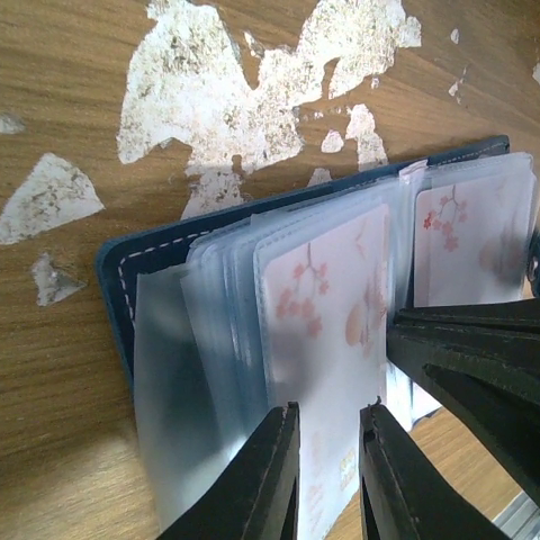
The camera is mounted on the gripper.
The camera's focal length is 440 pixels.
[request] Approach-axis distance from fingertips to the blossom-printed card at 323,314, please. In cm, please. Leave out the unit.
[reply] 1.9
